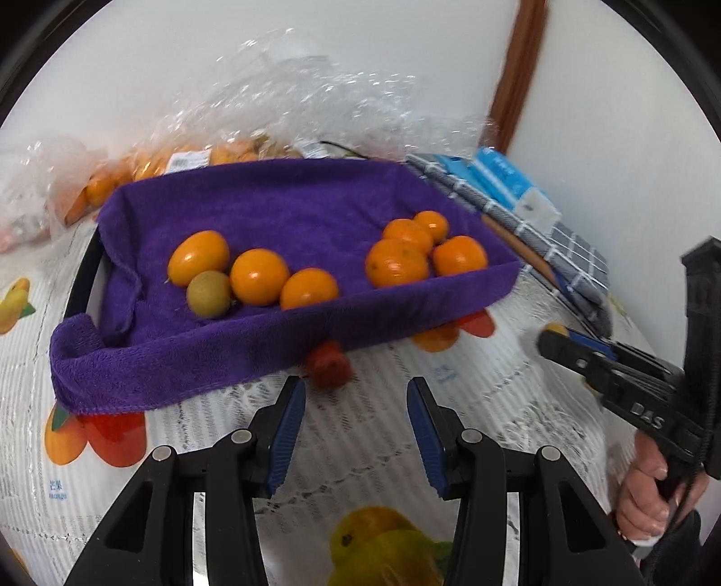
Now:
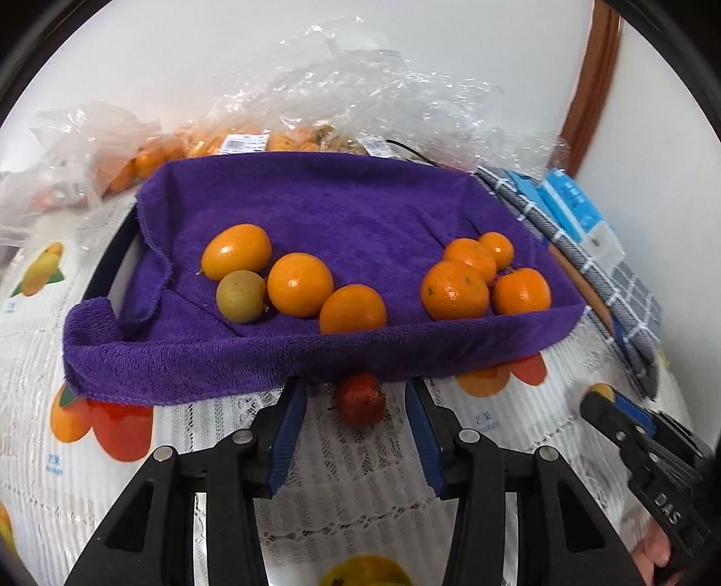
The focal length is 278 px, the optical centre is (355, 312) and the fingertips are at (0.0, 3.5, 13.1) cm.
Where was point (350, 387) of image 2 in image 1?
[318, 355]
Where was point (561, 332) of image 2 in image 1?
[503, 288]
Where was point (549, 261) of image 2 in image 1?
[482, 228]
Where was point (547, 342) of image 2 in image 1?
[491, 298]
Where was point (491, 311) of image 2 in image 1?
[431, 275]
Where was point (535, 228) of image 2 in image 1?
[467, 202]
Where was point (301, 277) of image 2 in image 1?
[260, 269]
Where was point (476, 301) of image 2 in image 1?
[416, 268]
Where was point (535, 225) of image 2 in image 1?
[466, 199]
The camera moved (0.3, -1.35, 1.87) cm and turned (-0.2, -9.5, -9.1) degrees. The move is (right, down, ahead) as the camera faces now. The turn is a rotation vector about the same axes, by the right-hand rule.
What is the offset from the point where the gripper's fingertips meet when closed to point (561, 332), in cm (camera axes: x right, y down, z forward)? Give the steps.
In image 1: (503, 288)
Lens distortion: too large to triangulate
Depth ≈ 16.4 cm
Right of the camera ≈ 15.2 cm
Down from the camera ≈ 1.4 cm
From the fingertips = (right, down, depth) - fingertips = (15.2, 1.4, 16.4) - (0.0, 3.5, 13.1) = (15.2, -2.1, 3.3) cm
Between the fingers? no
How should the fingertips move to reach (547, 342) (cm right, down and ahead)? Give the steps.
In image 1: (491, 298)
Lens distortion: too large to triangulate
Depth ≈ 16.3 cm
Right of the camera ≈ 13.6 cm
Down from the camera ≈ 2.1 cm
From the fingertips = (right, down, depth) - fingertips = (13.6, 2.1, 16.3) - (0.0, 3.5, 13.1) = (13.6, -1.4, 3.2) cm
Between the fingers? no
